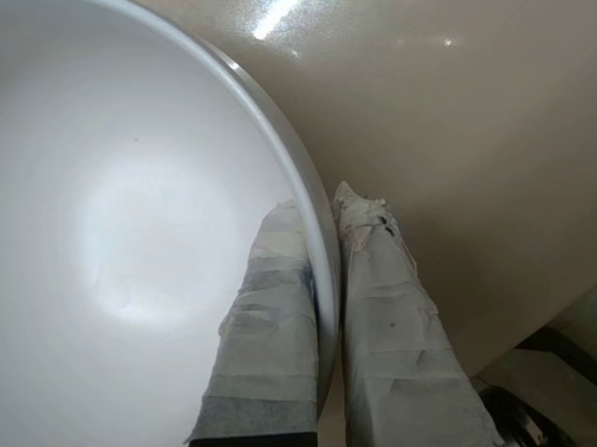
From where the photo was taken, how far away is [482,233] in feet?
0.572

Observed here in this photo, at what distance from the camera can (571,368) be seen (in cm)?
85.2

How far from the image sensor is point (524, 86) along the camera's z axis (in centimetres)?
16.3

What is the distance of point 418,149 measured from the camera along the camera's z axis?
0.562ft

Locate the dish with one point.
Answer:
(63,260)
